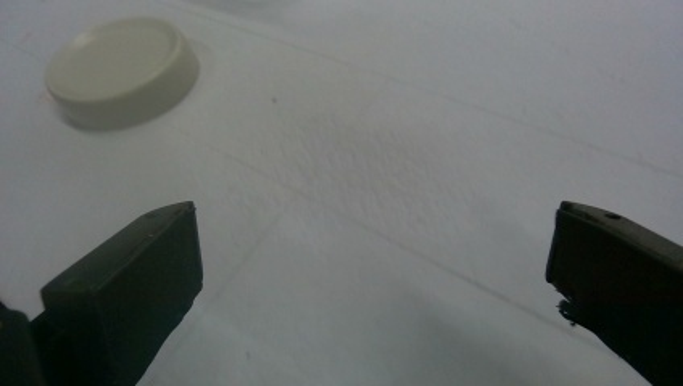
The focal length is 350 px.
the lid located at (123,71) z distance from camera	0.200m.
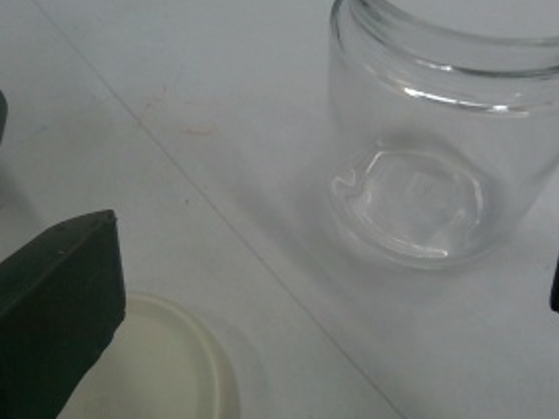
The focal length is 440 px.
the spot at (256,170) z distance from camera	0.216m.
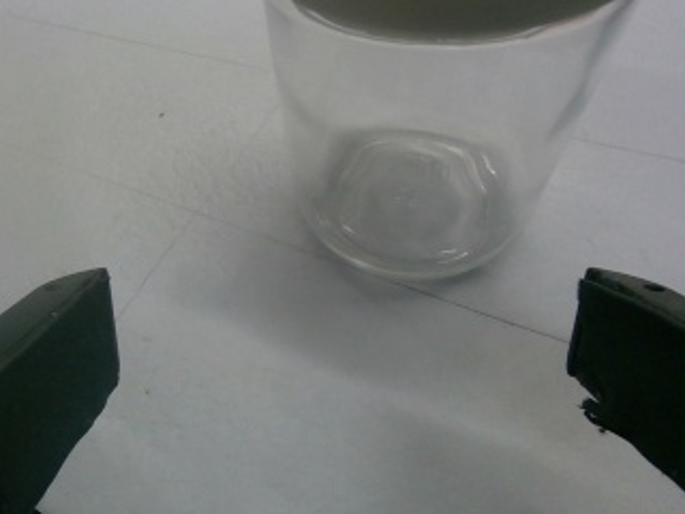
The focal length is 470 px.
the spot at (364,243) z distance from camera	0.174m.
